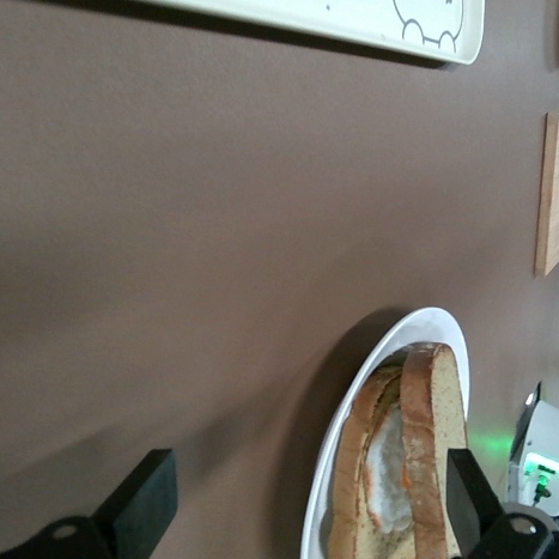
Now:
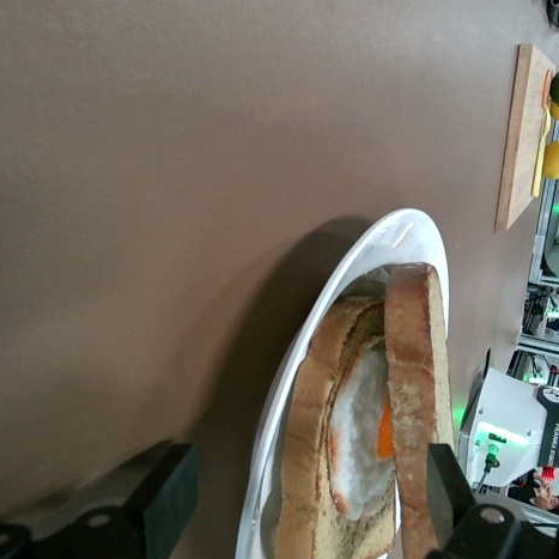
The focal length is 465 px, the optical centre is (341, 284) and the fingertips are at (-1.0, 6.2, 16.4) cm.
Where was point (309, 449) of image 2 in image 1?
[351, 480]
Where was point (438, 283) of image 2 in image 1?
[452, 355]
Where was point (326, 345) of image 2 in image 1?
[363, 407]
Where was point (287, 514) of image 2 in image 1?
[337, 525]
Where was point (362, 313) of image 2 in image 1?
[389, 382]
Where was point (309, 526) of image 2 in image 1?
[351, 534]
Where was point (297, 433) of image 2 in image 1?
[343, 469]
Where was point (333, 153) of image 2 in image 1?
[367, 271]
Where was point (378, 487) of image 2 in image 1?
[407, 510]
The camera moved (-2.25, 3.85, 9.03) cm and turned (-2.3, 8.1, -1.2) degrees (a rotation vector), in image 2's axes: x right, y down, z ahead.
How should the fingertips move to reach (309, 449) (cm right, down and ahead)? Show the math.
Match in image 1: (351, 480)
Lens distortion: small
Without the rotation = (351, 480) rotated by (2.3, -8.1, 1.2) degrees = (281, 459)
Disparity in x = 281 − 309 = -28 px
Pixels from centre = 281 − 341 = -60 px
Depth = (focal length × move right − pixels from centre × move ahead) / disparity = (465 × (-2.25) − (-60) × 9.03) / (-28) = (-1046.25 − (-541.8)) / (-28) = -504.45 / (-28) = 18.0 cm
Right of the camera = (x − centre x) × depth / focal length = (309 − 341) × 18.0 / 465 = -1.2 cm
Down from the camera = (y − centre y) × depth / focal length = (449 − 284) × 18.0 / 465 = 6.4 cm
Offset = (right, down, depth) − fingertips = (-1.2, 6.4, 18.0) − (-1.0, 6.2, 16.4) = (-0.2, 0.2, 1.6) cm
Is that point where the fingertips would close? no
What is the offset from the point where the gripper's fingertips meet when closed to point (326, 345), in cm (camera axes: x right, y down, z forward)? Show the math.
Match in image 1: (363, 407)
Lens distortion: small
Without the rotation = (363, 407) rotated by (2.3, -8.1, 1.2) degrees = (295, 387)
Disparity in y = 387 − 345 = 42 px
Pixels from centre = 387 − 284 = 103 px
Depth = (focal length × move down − pixels from centre × move ahead) / disparity = (465 × 3.85 − 103 × 9.03) / 42 = (1790.25 − 930.09) / 42 = 860.16 / 42 = 20.5 cm
Right of the camera = (x − centre x) × depth / focal length = (326 − 341) × 20.5 / 465 = -0.7 cm
Down from the camera = (y − centre y) × depth / focal length = (345 − 284) × 20.5 / 465 = 2.7 cm
Offset = (right, down, depth) − fingertips = (-0.7, 2.7, 20.5) − (-1.0, 6.2, 16.4) = (0.3, -3.5, 4.1) cm
Is that point where the fingertips would close? no
